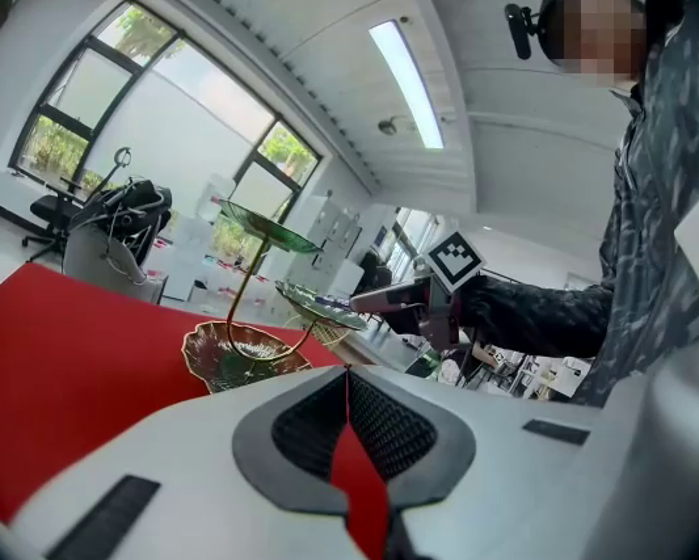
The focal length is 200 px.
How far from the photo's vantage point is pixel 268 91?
175.6 cm

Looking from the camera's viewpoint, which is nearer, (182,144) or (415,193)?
(182,144)

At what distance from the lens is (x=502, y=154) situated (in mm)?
1583

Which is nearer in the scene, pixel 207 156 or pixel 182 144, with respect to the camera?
pixel 182 144

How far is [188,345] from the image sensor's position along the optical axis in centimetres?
25.1

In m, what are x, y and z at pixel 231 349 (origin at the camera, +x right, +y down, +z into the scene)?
(-0.231, 0.140, 0.348)

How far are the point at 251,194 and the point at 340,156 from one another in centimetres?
151.4

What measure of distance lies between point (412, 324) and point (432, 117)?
5.976ft

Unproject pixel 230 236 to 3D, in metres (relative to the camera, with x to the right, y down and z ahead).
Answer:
(-1.682, -0.595, 2.493)

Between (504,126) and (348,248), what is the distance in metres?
2.559

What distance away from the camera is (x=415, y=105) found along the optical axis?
4.072 ft

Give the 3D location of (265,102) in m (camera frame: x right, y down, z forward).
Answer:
(-1.141, -2.391, 1.976)

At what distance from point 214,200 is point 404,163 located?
8.489 feet

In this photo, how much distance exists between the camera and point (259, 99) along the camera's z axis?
189.8 cm

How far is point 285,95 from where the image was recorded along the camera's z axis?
1.843m

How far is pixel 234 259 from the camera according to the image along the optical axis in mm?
2634

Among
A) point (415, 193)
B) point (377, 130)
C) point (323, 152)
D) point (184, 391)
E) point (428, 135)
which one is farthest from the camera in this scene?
point (415, 193)

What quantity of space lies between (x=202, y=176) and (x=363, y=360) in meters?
3.248

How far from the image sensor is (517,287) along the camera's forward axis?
0.745 ft

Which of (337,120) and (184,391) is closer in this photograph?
(184,391)

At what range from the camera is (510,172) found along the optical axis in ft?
5.713

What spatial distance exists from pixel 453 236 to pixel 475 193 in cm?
258.1

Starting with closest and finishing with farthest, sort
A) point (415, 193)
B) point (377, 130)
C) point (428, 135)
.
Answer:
1. point (428, 135)
2. point (377, 130)
3. point (415, 193)
